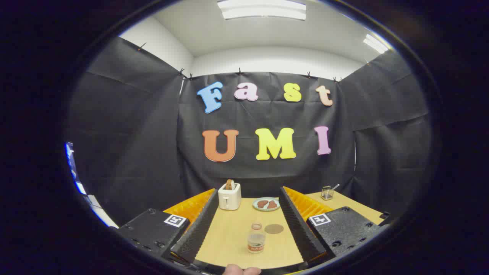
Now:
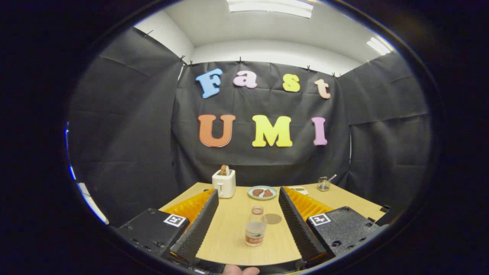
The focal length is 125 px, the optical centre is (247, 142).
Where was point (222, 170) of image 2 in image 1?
[228, 185]
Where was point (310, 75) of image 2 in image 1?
[311, 82]
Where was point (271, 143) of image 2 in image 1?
[275, 156]
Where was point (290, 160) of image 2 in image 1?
[294, 171]
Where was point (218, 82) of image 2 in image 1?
[219, 96]
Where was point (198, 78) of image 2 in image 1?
[199, 93]
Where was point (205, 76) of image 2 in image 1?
[206, 91]
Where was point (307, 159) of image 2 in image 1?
[311, 168]
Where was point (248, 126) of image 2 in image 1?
[252, 140]
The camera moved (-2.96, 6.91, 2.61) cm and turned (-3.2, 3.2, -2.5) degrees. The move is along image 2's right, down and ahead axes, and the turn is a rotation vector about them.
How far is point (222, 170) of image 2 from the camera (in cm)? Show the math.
Same point in image 1: (228, 185)
Lens distortion: too large to triangulate
Depth by eye ≈ 74.0 cm
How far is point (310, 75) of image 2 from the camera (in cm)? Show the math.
Same point in image 1: (311, 82)
Lens distortion: too large to triangulate
Depth by eye ≈ 114.7 cm
